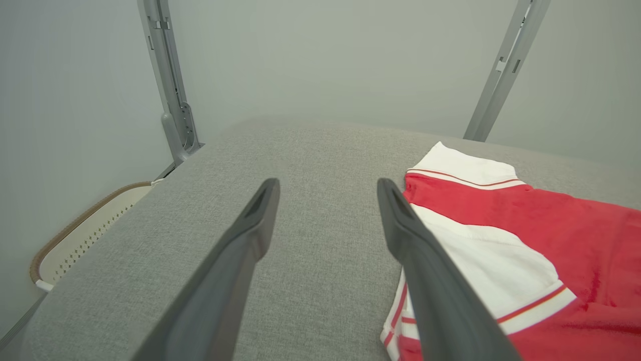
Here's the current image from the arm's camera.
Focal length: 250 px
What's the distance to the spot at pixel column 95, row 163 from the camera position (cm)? 52.8
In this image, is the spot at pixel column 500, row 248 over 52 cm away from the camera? No.
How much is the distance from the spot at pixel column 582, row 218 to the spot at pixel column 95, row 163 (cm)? 85.1
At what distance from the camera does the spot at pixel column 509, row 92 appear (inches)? 27.5
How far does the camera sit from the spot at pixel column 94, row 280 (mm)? 208
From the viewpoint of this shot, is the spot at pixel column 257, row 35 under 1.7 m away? Yes.
